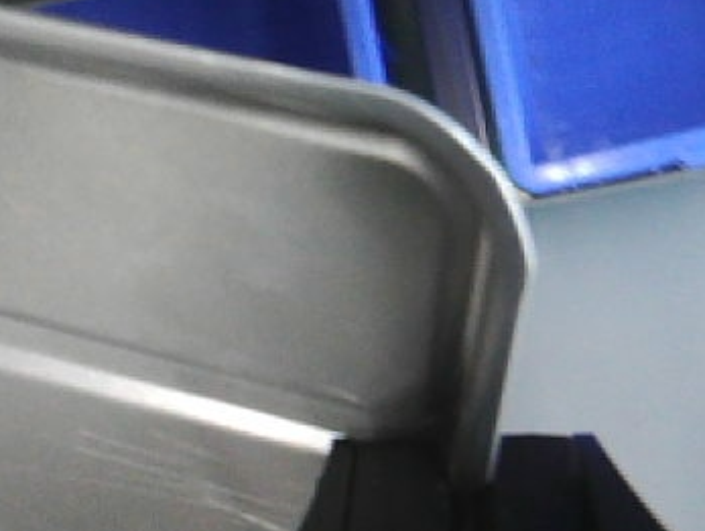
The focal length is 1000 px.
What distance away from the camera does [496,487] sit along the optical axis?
0.107 m

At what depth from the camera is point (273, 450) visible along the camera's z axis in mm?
142

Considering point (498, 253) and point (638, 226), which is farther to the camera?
point (638, 226)

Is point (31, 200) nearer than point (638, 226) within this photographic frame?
Yes

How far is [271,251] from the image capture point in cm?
13.0

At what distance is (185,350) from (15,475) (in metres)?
0.039

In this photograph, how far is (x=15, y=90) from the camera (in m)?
0.134

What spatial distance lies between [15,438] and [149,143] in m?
0.054

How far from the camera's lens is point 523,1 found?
2.800ft

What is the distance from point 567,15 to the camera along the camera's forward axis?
0.852 metres

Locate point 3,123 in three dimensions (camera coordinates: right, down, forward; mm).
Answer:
(-45, -19, 136)

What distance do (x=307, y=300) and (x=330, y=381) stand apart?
0.011 m

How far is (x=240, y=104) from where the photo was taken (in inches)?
4.84

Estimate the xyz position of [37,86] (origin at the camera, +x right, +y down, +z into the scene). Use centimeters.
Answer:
(-4.0, -2.3, 13.3)

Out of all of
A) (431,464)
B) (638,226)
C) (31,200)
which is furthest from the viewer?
(638,226)

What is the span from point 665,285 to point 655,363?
7.7 centimetres

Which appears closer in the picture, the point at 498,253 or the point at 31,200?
the point at 498,253

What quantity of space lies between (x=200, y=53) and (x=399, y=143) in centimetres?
2.7

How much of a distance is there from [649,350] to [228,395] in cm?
83.5

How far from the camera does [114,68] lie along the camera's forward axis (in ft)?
0.416

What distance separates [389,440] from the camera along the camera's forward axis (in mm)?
123

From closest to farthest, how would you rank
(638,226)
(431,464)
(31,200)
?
(431,464) → (31,200) → (638,226)

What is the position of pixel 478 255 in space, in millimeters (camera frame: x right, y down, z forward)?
(15, -1, 118)
